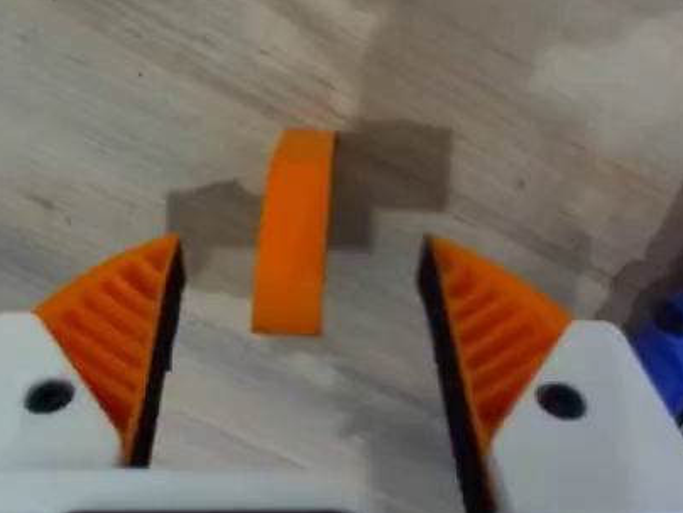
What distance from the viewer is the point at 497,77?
0.231 m

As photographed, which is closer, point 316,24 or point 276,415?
point 316,24

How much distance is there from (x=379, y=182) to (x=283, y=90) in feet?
0.169

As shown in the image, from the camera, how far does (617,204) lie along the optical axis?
9.76 inches

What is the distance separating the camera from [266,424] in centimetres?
28.6

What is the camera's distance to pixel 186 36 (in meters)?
0.226

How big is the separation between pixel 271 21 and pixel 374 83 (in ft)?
0.146

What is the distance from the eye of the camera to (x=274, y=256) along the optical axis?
0.565ft

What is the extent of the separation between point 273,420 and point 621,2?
0.219 meters

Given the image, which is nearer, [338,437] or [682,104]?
[682,104]

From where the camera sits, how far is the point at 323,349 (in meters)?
0.272

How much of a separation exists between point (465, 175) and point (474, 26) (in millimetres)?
55

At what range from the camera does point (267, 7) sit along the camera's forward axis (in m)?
0.222

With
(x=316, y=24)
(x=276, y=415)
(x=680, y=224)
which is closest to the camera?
(x=316, y=24)

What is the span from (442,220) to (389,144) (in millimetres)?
38

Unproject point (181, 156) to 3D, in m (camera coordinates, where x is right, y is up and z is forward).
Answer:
(-0.064, 0.040, 0.242)

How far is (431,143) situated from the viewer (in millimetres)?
240

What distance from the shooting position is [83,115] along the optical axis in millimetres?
236

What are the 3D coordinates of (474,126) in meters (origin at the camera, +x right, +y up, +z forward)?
(0.050, 0.049, 0.237)

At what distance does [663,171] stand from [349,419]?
164 millimetres

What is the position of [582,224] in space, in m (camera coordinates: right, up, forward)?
(0.094, 0.013, 0.251)

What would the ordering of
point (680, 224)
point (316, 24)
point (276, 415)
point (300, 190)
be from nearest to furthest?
point (300, 190) < point (316, 24) < point (680, 224) < point (276, 415)
